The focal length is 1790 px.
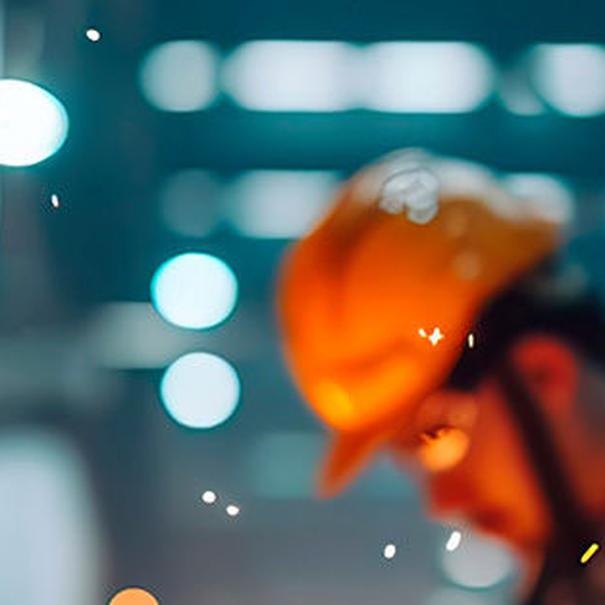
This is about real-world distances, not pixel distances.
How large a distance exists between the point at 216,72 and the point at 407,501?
3.42 metres

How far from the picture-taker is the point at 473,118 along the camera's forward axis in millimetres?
8503

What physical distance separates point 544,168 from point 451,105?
2.31 feet

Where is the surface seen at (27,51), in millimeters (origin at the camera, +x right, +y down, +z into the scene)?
(-1190, -1091, 8088)

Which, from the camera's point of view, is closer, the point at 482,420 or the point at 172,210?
the point at 482,420

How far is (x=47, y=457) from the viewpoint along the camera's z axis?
329 inches

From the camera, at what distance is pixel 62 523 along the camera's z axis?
27.1 ft

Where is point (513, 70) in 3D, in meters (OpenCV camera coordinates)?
(0.96, -1.06, 8.20)

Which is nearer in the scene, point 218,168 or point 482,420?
point 482,420

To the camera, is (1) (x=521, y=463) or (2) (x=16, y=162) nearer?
(1) (x=521, y=463)

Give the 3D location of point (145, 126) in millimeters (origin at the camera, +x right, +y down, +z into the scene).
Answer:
(-721, -812, 8501)

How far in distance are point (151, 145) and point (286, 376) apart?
164cm

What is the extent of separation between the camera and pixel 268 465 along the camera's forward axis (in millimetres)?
11040

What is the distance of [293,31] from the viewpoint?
8208mm

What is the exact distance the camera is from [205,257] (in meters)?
9.75

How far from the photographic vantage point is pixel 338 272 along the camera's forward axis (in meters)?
4.74

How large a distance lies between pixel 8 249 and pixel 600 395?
4605mm

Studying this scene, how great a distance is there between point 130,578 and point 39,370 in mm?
1095

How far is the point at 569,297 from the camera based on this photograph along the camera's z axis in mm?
4596

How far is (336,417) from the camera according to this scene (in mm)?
4754

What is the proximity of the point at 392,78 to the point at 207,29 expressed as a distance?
855 millimetres
